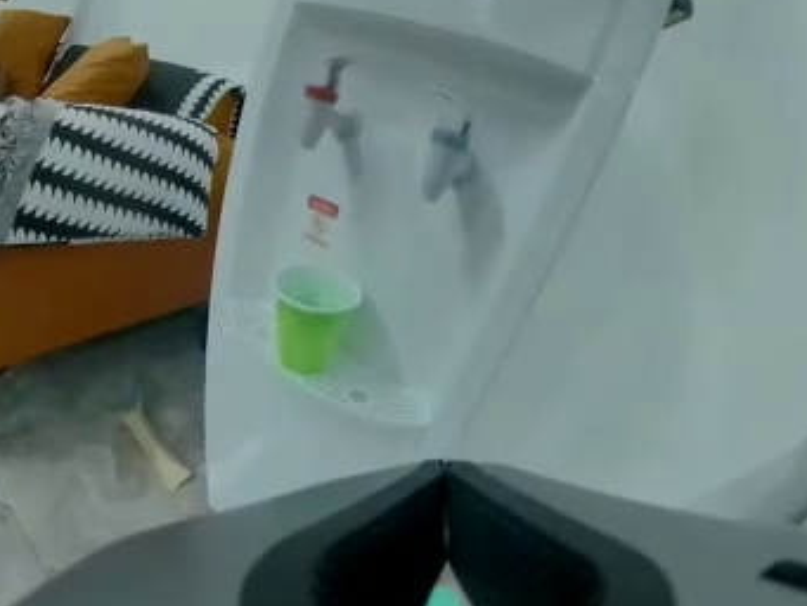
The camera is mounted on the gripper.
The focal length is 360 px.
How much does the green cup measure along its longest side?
about 0.090 metres
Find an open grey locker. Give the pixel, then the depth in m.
I can't tell, because I don't see any open grey locker.
